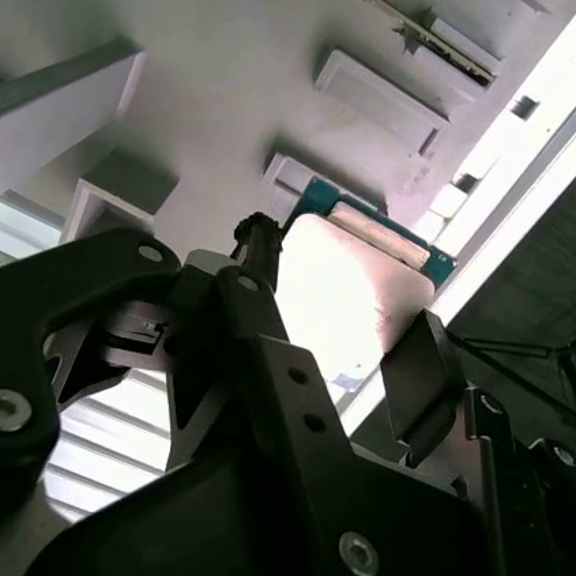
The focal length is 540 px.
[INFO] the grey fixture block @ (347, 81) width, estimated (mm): 16
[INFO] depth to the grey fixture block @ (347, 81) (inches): 8.4
